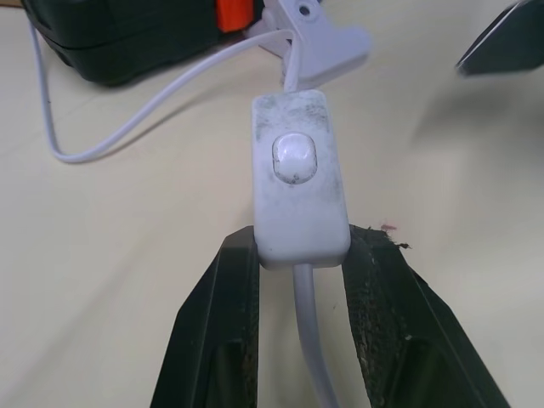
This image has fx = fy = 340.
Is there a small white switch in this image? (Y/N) Y
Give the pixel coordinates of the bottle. I don't see the bottle anywhere in the frame.
